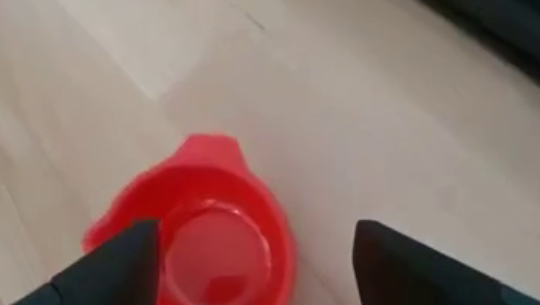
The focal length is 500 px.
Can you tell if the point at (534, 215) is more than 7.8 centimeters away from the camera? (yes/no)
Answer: yes
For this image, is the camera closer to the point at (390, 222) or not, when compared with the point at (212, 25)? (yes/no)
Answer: yes
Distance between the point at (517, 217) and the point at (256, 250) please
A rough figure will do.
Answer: 8 centimeters
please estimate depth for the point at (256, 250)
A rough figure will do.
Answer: 17 centimeters
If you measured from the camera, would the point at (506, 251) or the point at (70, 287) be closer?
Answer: the point at (70, 287)
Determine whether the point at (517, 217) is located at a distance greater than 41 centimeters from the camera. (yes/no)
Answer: no
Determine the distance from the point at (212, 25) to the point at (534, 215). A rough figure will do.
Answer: 14 centimeters
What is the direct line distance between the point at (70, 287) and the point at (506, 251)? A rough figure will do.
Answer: 14 centimeters
